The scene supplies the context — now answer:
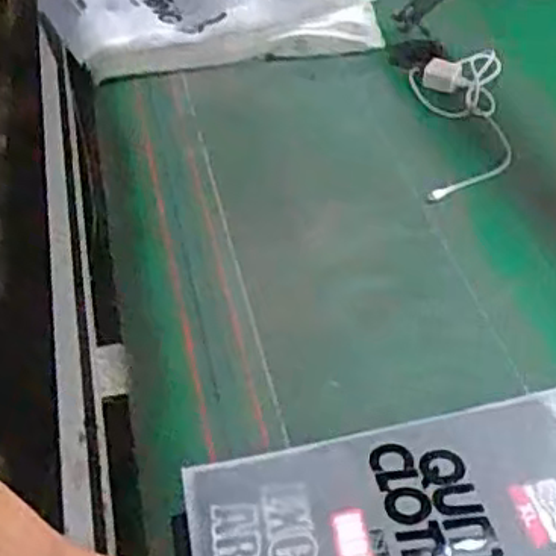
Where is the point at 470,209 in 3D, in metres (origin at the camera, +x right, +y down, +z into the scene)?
(0.216, -0.077, 0.970)

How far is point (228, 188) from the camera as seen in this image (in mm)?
1059

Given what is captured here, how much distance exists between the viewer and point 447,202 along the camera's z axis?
3.192ft

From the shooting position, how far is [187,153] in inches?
42.84

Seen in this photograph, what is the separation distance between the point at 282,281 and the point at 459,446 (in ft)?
1.078

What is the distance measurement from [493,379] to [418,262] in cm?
15.9

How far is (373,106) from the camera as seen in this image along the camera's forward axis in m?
1.137

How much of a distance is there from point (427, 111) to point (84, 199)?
0.448 m

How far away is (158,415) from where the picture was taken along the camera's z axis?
0.795 m

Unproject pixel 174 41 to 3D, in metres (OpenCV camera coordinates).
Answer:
(-0.145, -0.332, 1.228)

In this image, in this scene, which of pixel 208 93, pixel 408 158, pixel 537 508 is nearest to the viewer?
pixel 537 508

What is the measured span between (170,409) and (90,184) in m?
0.356

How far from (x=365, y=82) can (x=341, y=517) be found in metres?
0.703

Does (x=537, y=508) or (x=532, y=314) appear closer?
(x=537, y=508)

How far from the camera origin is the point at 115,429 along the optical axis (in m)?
0.795

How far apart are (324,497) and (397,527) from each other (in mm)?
61

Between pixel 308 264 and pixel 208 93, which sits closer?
pixel 308 264

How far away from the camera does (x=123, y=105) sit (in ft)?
3.882

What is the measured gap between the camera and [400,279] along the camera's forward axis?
868 mm

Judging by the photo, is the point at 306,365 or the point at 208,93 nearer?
the point at 306,365

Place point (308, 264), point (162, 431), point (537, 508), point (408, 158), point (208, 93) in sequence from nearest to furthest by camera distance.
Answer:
point (537, 508), point (162, 431), point (308, 264), point (408, 158), point (208, 93)

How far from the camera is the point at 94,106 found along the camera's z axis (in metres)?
1.173

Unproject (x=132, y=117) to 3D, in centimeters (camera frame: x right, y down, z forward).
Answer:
(-18.9, -20.9, 114.0)
